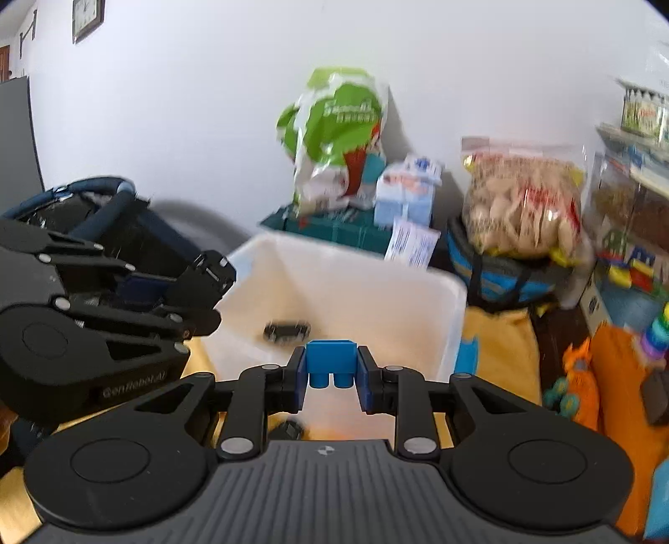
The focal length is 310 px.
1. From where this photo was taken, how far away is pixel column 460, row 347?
12.0 in.
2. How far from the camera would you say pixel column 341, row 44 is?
20.9 in.
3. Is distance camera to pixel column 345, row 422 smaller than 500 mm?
Yes.
